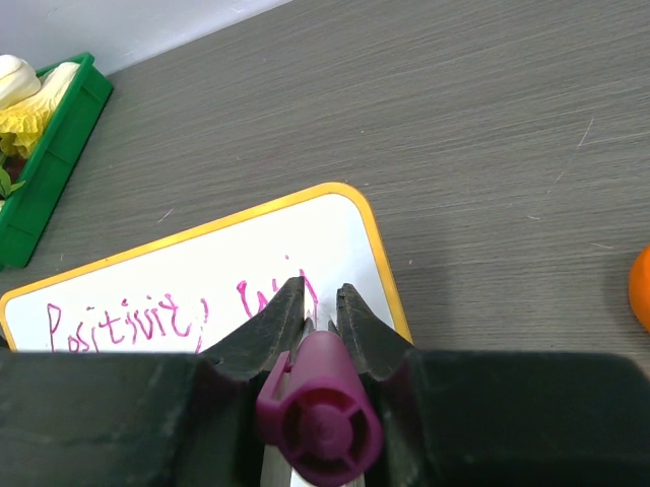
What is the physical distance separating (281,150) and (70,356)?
0.416 m

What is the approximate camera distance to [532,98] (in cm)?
33.0

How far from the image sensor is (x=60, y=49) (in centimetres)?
71.0

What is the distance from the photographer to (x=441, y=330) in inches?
11.29

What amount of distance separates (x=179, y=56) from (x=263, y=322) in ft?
2.133

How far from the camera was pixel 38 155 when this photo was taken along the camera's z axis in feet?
1.841

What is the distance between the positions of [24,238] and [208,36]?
1.314ft

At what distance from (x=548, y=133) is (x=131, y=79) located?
644 mm

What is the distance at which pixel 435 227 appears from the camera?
321 millimetres

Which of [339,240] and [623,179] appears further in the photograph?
[623,179]

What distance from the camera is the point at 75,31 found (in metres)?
0.671

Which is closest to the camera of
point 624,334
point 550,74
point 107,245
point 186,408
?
point 186,408

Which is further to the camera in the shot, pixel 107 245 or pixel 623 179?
pixel 107 245

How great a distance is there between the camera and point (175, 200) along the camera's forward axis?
480 millimetres

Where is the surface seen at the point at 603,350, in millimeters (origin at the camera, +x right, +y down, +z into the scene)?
(169, 66, 241)

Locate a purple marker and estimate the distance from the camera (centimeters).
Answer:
(319, 412), 5.7 centimeters

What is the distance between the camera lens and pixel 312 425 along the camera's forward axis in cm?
5.7

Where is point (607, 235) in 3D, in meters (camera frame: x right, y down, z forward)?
(0.189, -0.005, 0.265)
